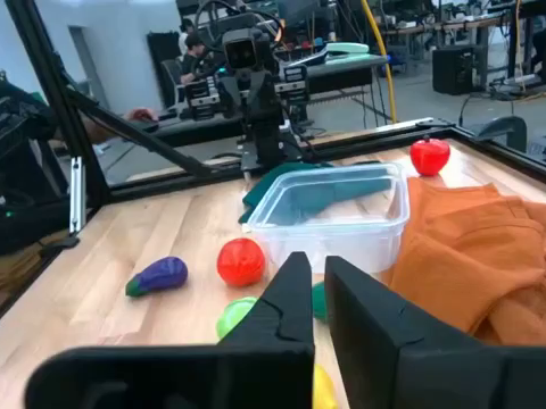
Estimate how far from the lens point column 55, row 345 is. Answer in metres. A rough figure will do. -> 0.39 m
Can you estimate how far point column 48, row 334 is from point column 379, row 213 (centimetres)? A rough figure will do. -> 43 cm
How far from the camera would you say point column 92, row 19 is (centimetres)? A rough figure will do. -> 390 cm
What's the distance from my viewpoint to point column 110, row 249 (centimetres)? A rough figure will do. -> 57 cm
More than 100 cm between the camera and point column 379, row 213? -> no
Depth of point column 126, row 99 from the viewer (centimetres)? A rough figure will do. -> 420 cm
